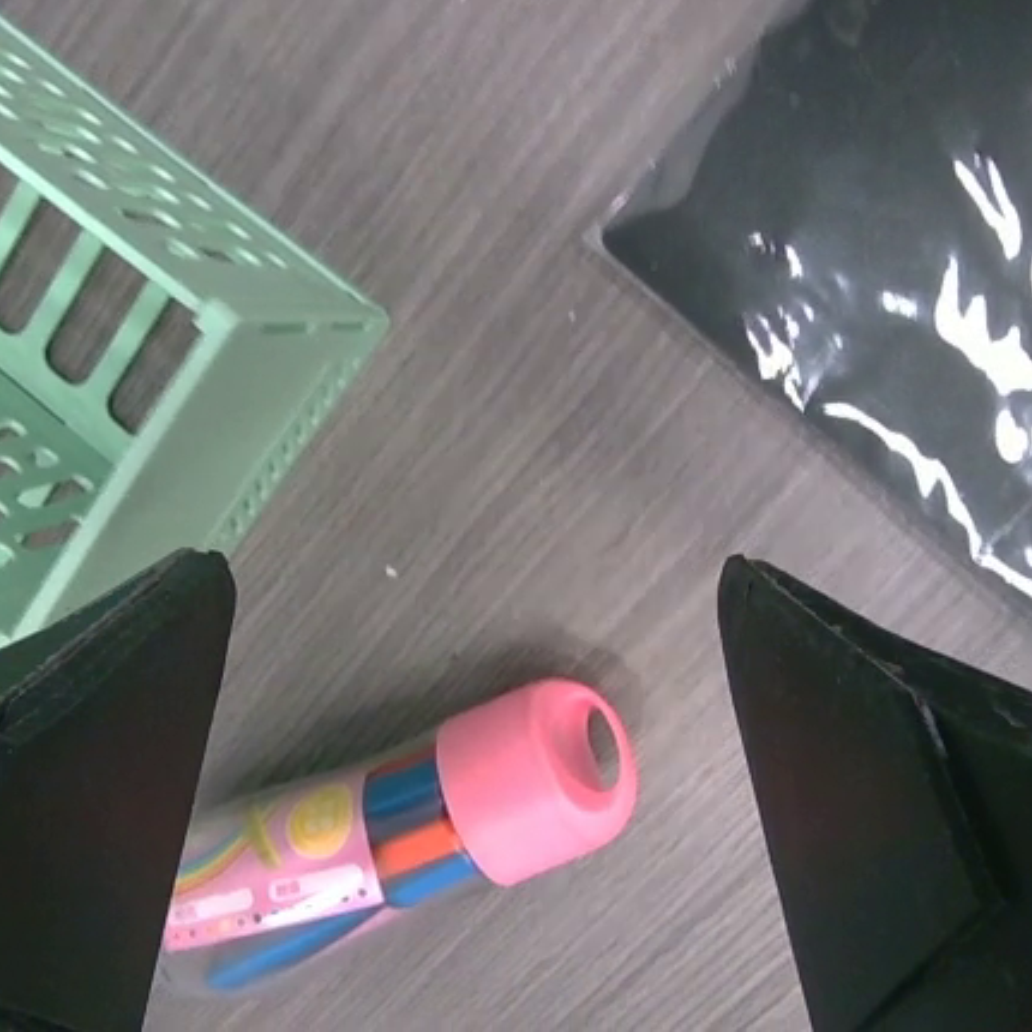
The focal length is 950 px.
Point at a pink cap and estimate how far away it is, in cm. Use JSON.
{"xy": [531, 805], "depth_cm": 21.5}
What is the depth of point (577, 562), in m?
0.25
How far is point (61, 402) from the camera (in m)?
0.27
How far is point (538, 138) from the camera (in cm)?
23.3
